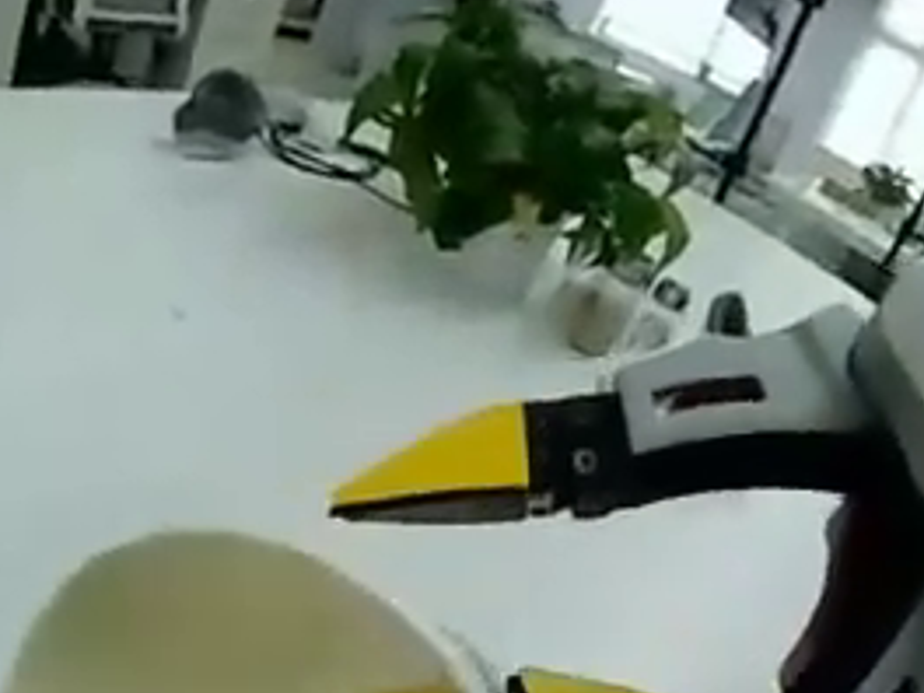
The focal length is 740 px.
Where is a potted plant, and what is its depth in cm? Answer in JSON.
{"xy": [523, 145], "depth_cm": 72.4}
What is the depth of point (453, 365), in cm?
70.5
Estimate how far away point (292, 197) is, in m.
0.899
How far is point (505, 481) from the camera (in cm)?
16.0
